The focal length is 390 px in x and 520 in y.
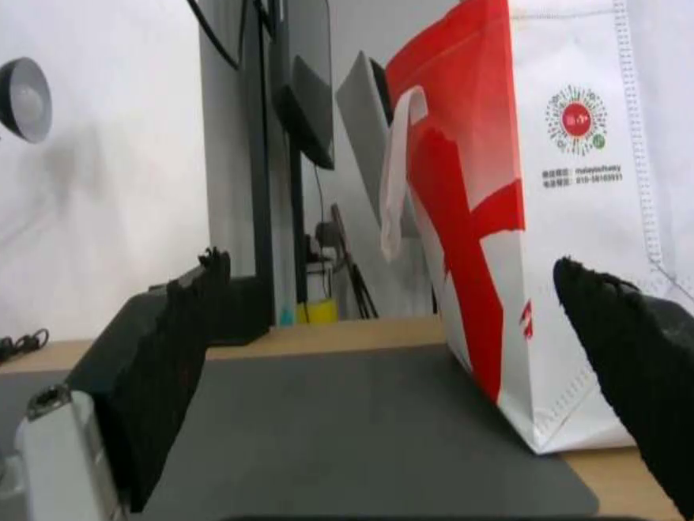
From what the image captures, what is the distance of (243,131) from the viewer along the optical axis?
1.108 meters

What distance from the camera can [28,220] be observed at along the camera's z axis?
0.924 m

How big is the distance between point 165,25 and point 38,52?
310mm

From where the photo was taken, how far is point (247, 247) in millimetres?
1091

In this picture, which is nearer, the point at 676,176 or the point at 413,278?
the point at 676,176

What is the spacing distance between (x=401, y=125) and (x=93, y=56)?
0.891 metres

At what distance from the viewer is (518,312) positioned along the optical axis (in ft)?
0.940

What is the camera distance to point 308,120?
1030 mm

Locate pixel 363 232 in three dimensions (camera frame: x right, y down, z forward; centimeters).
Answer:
(12.9, -16.8, 303.5)

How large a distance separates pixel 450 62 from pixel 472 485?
10.08 inches

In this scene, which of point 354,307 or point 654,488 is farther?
point 354,307

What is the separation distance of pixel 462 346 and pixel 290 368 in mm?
277

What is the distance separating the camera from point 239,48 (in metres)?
1.108

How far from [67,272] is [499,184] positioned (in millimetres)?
995

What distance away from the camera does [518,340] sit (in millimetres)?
288

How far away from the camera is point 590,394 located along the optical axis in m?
0.274

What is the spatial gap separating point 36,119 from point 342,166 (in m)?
2.367

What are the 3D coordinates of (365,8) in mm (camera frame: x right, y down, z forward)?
(143, -1447, 2941)

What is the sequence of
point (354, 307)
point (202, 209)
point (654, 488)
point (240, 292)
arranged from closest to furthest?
point (654, 488) < point (240, 292) < point (202, 209) < point (354, 307)

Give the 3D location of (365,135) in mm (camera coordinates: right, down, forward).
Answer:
(90, -447, 1837)

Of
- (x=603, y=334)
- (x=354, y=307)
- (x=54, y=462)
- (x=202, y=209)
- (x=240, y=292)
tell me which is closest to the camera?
(x=54, y=462)

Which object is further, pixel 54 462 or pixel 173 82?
pixel 173 82

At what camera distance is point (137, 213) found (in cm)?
90.6
